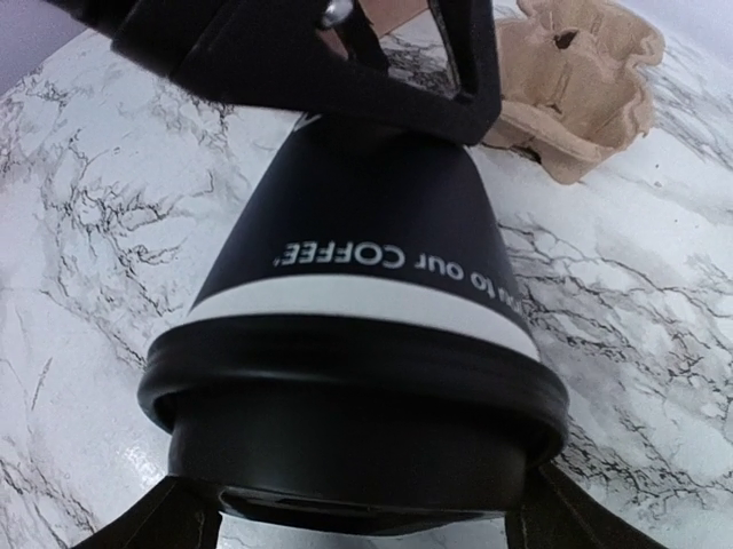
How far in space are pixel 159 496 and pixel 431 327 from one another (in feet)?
0.22

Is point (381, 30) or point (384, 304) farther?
point (381, 30)

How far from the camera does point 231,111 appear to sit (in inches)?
8.79

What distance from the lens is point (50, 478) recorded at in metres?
0.12

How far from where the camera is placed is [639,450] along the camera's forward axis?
4.68 inches

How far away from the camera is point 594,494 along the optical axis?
0.11 m

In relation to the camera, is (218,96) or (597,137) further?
(597,137)

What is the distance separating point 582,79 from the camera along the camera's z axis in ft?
0.60

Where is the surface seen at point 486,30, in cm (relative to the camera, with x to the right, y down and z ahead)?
(2.9, -5.5, 7.5)

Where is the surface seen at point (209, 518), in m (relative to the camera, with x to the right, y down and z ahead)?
(-0.037, 0.062, 0.082)

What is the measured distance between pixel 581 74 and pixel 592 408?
17.6 centimetres

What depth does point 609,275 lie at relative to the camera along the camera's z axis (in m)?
0.16

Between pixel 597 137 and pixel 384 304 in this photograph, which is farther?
pixel 597 137

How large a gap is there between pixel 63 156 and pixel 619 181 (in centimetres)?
36.2

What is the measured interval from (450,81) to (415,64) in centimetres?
2.9

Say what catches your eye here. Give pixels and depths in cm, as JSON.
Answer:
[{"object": "brown pulp cup carrier", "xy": [584, 92], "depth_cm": 18.6}]

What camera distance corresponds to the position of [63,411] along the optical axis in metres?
0.14

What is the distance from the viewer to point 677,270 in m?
0.15
